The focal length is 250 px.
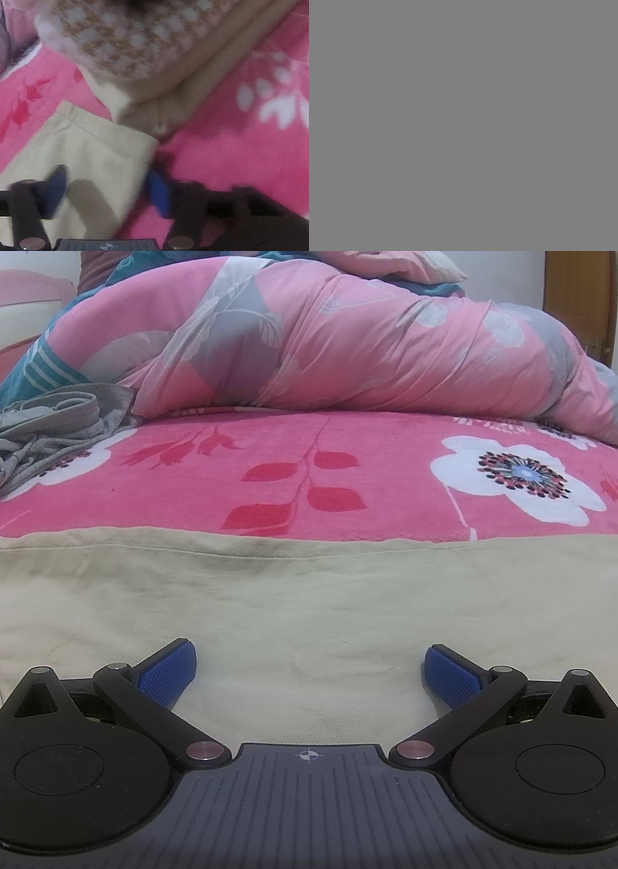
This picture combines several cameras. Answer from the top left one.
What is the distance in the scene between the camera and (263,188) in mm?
110

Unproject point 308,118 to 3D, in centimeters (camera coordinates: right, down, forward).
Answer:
(8.0, -0.2, 11.4)

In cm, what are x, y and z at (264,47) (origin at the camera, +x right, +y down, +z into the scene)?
(7.7, -5.1, 15.9)

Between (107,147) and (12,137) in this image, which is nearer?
(107,147)

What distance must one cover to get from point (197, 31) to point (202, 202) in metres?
0.091

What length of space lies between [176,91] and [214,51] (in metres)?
0.035

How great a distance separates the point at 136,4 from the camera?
5.03 inches

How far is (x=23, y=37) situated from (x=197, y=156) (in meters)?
0.613

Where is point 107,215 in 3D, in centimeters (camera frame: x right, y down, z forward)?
(-2.5, 5.1, 13.6)

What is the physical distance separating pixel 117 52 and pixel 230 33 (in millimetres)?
74

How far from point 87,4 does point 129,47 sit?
3.0cm

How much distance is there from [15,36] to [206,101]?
1.946ft

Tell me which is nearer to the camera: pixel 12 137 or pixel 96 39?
pixel 96 39

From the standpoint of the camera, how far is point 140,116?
15.7 cm

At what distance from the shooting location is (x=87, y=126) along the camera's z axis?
20.7 centimetres

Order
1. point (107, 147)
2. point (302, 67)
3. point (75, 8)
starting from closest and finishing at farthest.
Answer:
point (75, 8), point (302, 67), point (107, 147)

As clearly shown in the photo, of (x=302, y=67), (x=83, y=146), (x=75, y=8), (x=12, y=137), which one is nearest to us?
(x=75, y=8)

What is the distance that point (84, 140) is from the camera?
0.198m

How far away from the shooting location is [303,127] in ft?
0.374

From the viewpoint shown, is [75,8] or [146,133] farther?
[146,133]

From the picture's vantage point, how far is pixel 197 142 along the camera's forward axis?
14.9 centimetres

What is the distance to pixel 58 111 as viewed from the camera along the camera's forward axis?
0.257 m

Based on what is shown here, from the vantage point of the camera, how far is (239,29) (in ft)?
0.495
